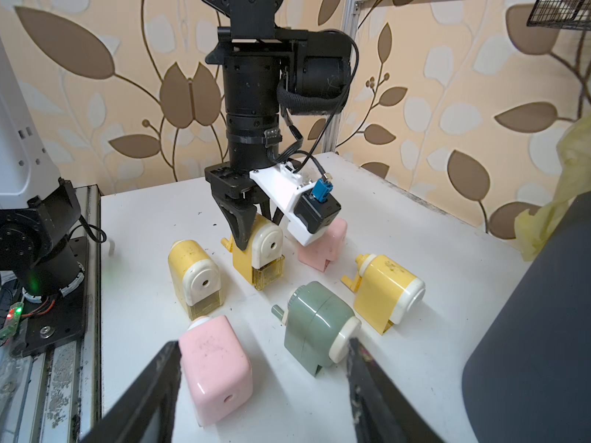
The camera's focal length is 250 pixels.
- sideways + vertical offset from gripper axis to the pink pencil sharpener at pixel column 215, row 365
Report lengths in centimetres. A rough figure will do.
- Go 5 cm left and 12 cm down.
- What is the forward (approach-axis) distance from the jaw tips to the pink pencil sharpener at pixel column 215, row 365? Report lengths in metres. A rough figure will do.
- 0.08 m or so.
